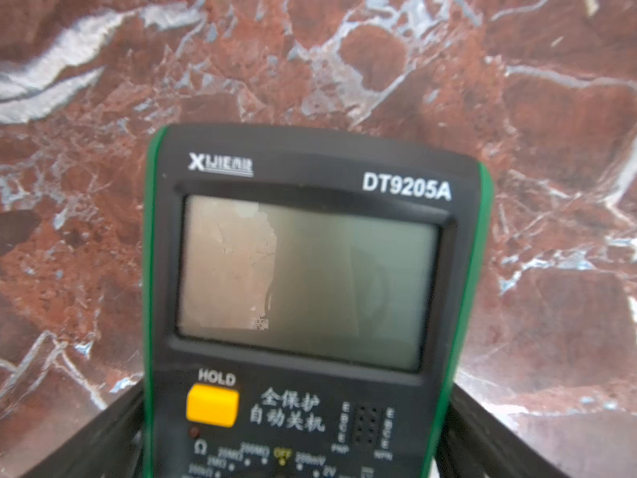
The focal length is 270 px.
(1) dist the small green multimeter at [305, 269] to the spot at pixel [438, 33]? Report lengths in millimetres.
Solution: I'd say 77 millimetres.
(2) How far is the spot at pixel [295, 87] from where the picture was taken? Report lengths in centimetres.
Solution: Approximately 8.5 centimetres.
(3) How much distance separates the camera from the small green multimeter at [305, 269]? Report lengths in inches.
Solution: Close to 2.6 inches.
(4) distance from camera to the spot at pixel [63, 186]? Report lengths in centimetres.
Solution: Depth: 8.9 centimetres.
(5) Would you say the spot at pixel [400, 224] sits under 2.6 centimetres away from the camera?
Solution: no
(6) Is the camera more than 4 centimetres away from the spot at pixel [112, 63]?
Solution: yes
